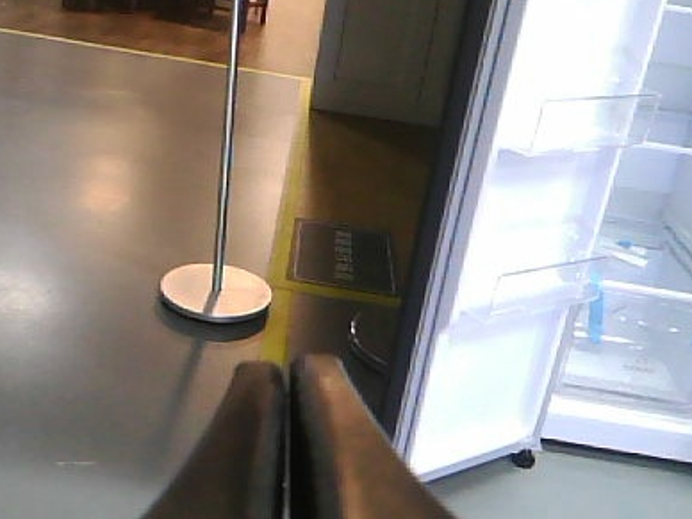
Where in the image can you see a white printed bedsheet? Not in the image
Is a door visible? Yes
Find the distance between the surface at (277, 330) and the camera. 2.05 metres
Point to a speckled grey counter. No speckled grey counter in view
